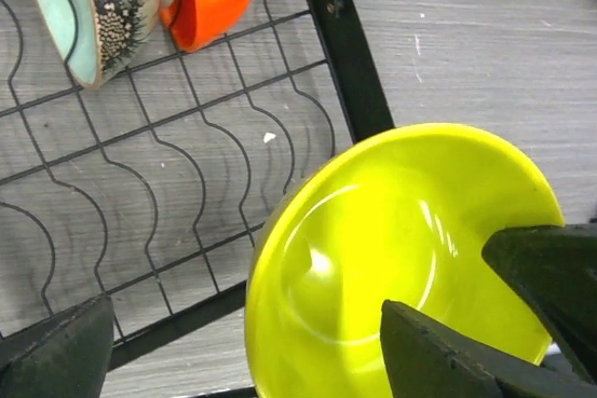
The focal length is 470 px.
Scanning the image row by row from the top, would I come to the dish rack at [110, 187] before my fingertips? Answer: yes
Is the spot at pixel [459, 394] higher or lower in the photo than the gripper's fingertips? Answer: lower
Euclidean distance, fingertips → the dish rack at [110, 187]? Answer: 20.7 centimeters
